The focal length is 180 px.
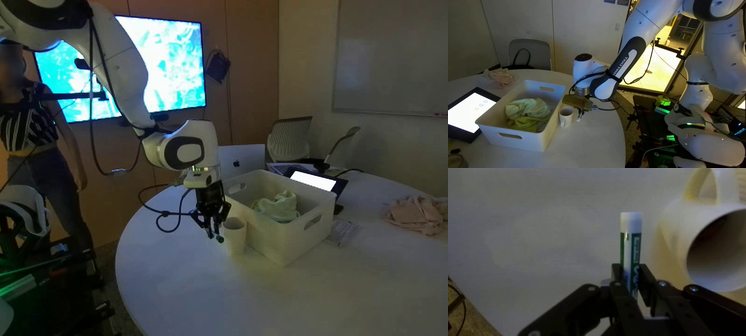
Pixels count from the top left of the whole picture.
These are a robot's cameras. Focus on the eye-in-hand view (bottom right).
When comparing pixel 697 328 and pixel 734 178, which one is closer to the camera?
pixel 697 328

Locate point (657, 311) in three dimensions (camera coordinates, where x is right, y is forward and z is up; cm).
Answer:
(3.8, 11.8, -3.8)

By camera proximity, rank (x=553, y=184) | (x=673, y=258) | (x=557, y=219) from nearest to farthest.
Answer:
1. (x=553, y=184)
2. (x=557, y=219)
3. (x=673, y=258)

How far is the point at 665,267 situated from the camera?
29.1 cm

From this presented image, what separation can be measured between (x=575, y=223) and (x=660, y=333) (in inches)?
7.62

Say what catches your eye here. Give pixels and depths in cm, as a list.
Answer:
- mug (675, 224): 19.8 cm

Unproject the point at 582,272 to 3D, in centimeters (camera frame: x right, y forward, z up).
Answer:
(-2.2, 29.2, -3.2)

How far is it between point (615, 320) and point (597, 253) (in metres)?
0.178

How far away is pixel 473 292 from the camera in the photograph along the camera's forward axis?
0.302m

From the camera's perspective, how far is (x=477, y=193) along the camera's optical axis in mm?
232

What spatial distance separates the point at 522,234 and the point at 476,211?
2.51 inches

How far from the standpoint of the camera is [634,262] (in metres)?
0.154

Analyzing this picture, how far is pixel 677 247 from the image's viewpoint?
0.590 ft

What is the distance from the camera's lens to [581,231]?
260 millimetres

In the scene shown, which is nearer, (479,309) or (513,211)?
(513,211)

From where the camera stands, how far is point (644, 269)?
153 millimetres

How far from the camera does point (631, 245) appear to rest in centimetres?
15.3

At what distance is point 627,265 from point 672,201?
5.40 inches
